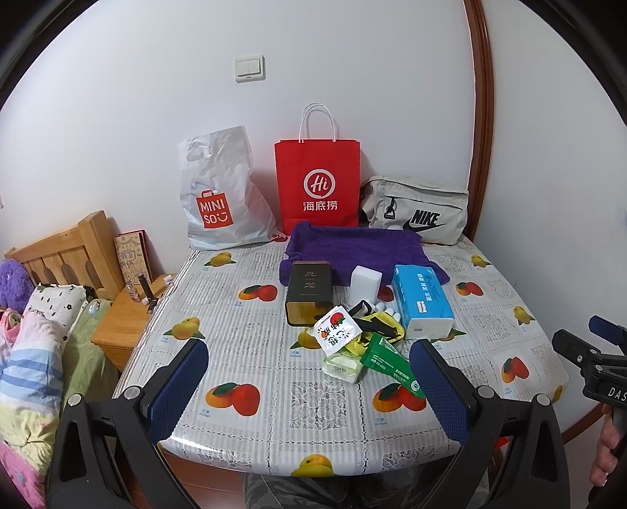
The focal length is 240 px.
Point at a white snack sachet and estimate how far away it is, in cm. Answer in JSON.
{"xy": [337, 329], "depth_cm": 35.6}
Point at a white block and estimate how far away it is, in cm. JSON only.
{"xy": [365, 280], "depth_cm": 41.7}
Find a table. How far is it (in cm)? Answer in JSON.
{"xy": [251, 337], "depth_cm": 40.7}
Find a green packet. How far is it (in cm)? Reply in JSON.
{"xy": [388, 364], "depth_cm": 31.7}
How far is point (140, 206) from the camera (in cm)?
71.2
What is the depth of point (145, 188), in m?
0.680
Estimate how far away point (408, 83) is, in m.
0.547
